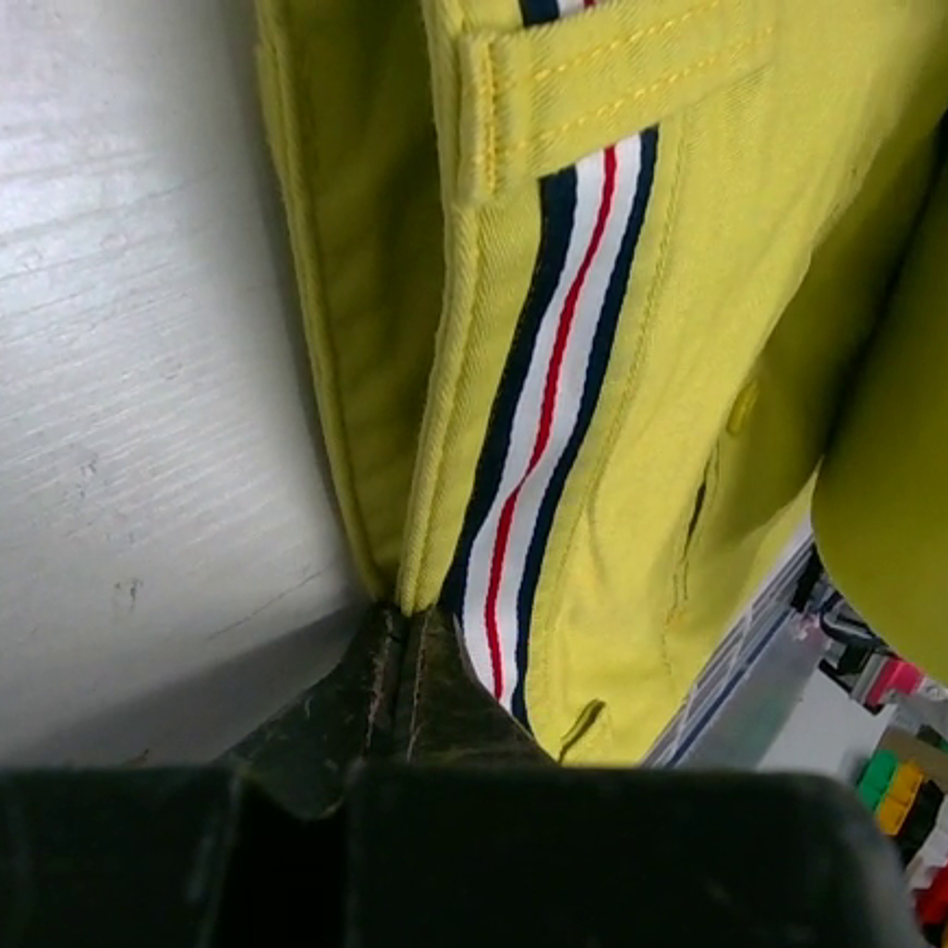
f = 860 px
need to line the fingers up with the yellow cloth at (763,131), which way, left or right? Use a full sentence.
The lateral correction needed for the yellow cloth at (763,131) is to the right.
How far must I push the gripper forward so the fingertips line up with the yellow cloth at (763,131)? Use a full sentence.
Moving straight along its axis, the tool tip reaches the level of the yellow cloth at (763,131) after 1.9 in.
